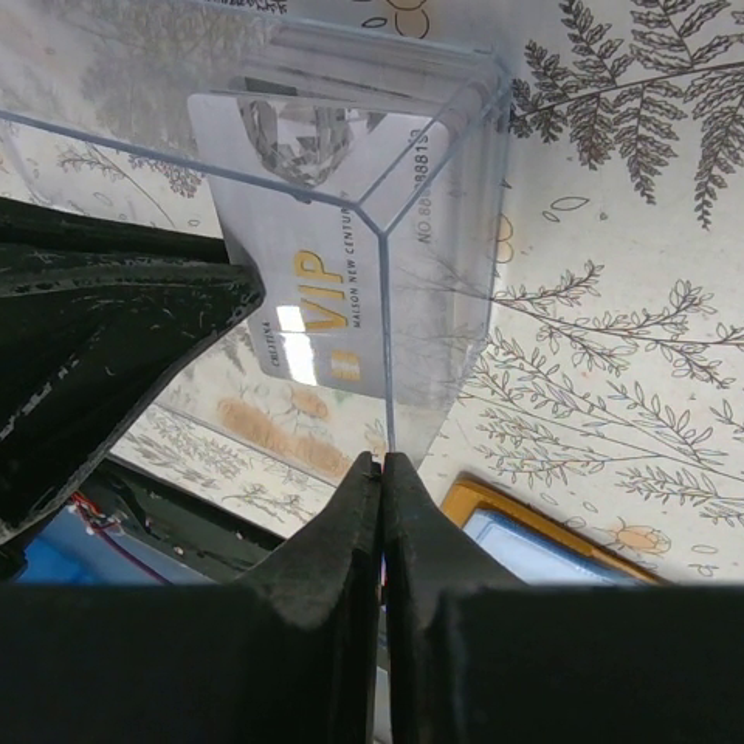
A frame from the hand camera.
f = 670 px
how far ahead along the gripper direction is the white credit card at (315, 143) Approximately 4.1 centimetres
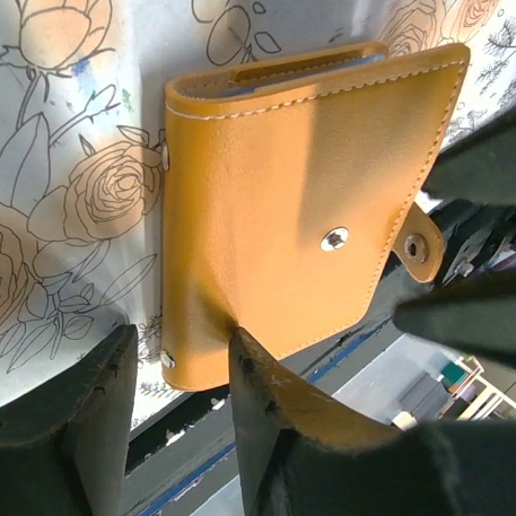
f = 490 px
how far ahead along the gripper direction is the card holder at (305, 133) Approximately 1.1 centimetres
